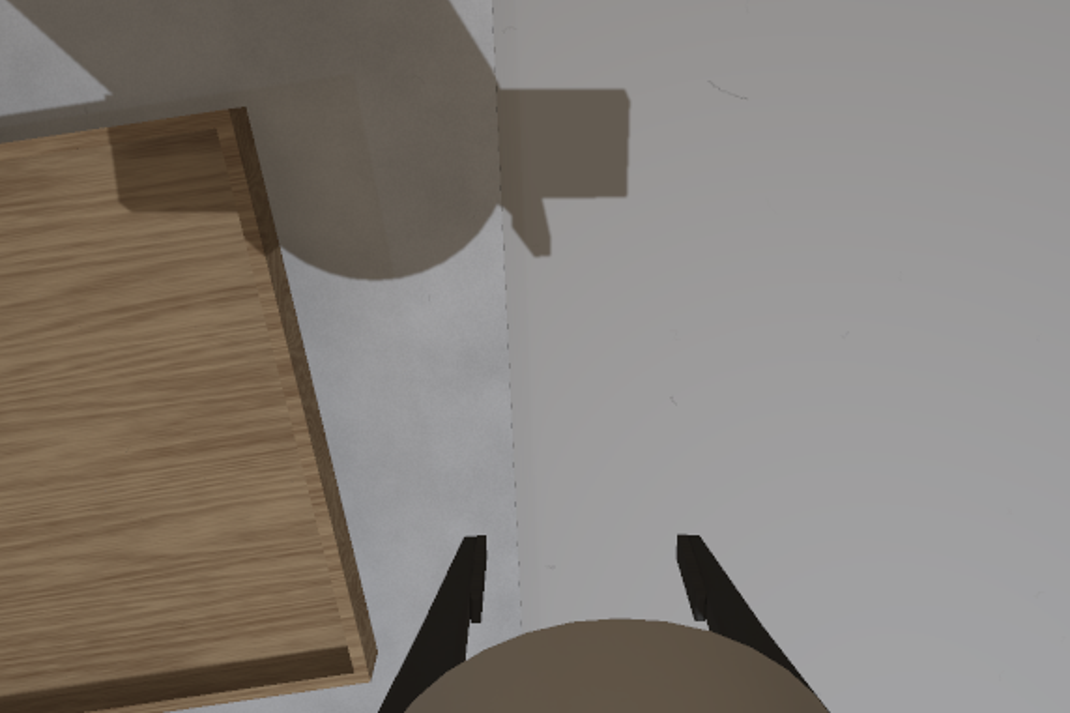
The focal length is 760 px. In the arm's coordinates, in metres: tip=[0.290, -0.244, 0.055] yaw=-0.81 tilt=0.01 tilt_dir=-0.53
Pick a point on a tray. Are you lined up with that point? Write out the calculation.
Tray: at (40, 436)
Spot straight below the gripper: (559, 368)
Error right in the picture ~ -0.159 m
Error up in the picture ~ -0.019 m
Picture right, in the arm's axes = (cos(yaw), sin(yaw)) = (cos(-0.81), sin(-0.81)) = (0.689, -0.724)
Picture up, in the arm's axes = (-sin(yaw), cos(yaw)) = (0.724, 0.689)
Move = error right * picture right + error up * picture up = -0.159 * (0.689, -0.724) + (-0.019) * (0.724, 0.689) = (-0.123, 0.102) m
Goal = tip + move = (0.290, -0.244) + (-0.123, 0.102) = (0.167, -0.142) m
Distance to move = sqrt((-0.123)**2 + 0.102**2) = 0.160 m
Lined up (within 0.02 m)? 0.160 >= 0.02, so no
